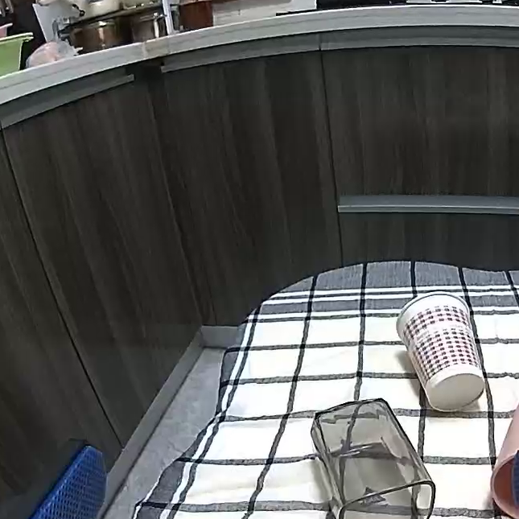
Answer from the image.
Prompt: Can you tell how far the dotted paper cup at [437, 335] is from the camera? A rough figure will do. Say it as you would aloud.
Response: seventeen inches

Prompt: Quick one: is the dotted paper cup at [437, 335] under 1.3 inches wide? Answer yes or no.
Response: no

